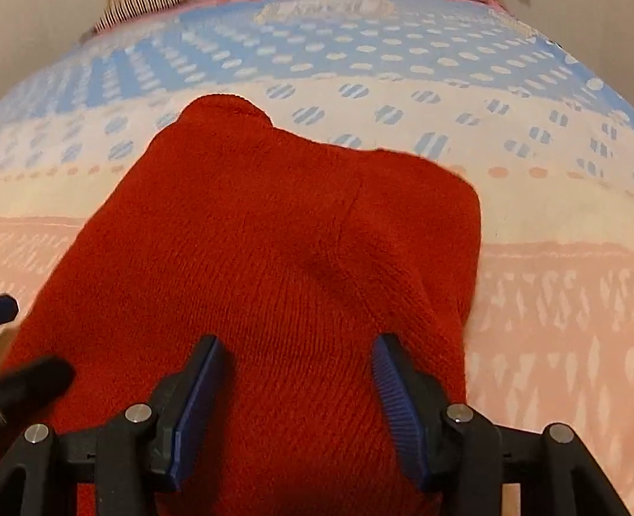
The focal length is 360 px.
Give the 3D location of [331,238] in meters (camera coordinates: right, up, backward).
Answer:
(0.006, 0.008, -0.154)

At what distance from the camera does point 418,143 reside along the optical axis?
28.2cm

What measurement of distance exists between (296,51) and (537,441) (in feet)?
1.757

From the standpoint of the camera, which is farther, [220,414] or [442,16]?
[442,16]

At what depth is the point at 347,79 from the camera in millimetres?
378

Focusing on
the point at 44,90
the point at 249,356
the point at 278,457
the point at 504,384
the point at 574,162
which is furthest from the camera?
the point at 44,90

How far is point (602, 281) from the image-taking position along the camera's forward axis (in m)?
0.179

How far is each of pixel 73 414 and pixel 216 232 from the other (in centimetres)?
10.3

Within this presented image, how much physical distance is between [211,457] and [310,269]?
8.1 cm

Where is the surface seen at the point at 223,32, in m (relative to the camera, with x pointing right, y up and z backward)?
(-0.186, 0.459, -0.617)

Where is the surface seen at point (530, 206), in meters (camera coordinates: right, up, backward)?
(0.154, 0.036, -0.227)

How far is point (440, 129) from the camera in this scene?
0.297m

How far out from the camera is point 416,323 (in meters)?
0.124

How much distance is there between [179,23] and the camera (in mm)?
782

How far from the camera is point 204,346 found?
0.343ft

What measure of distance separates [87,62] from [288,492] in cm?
99.4

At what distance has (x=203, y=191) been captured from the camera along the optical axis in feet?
0.615

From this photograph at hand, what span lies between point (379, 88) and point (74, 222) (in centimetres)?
32.6

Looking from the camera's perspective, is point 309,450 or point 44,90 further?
point 44,90

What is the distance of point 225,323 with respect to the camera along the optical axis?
0.437ft

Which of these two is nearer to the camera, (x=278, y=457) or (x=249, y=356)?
(x=278, y=457)

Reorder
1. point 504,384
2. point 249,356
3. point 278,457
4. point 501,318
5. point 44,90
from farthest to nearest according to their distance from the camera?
point 44,90 → point 501,318 → point 504,384 → point 249,356 → point 278,457

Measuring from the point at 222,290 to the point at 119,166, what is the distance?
0.238 m
